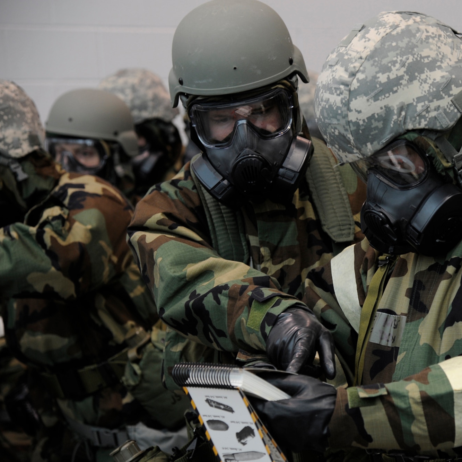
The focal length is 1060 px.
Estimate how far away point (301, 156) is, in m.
1.89
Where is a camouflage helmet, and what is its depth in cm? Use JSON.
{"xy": [394, 83], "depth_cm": 150.3}
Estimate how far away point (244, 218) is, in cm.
194.2
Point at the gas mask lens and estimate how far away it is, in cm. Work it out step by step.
Pixel: (242, 112)
Opposite edges: (193, 125), (291, 108)
Apparent size = sqrt((291 - 193)^2 + (125 - 108)^2) = 99 px
Real size: about 17.6 cm
Distance from the camera = focal length * real size / apparent size = 1060 * 17.6 / 99 = 188.4 cm
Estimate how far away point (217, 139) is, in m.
1.88
